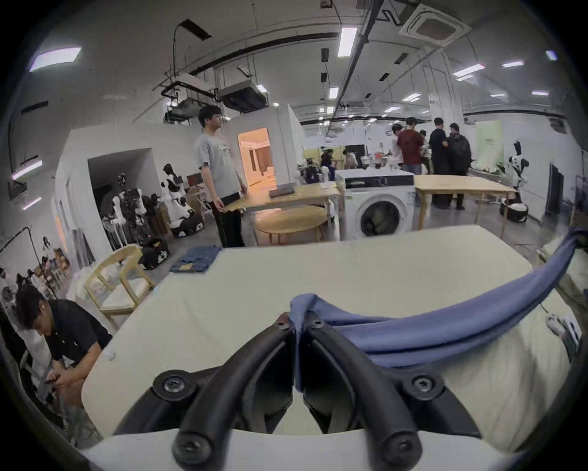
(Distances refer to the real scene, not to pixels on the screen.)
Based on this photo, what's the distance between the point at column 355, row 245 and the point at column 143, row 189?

553.2 centimetres

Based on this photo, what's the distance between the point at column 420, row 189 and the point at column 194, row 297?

159.5 centimetres

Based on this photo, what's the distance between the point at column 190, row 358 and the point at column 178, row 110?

589.4 centimetres

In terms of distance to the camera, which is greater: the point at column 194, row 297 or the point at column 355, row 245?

the point at column 355, row 245

